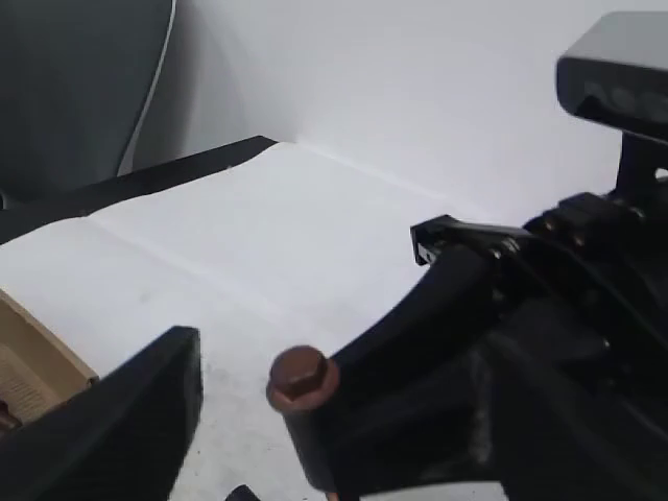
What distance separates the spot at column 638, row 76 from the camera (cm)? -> 14.2 cm.
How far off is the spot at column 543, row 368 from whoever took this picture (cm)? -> 9.7 cm.
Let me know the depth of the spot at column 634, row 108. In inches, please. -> 6.0 in.
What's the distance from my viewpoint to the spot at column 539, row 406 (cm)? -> 9.0 cm.
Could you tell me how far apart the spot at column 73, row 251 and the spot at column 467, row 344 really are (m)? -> 0.459 m.
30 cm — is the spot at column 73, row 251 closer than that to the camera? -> No.
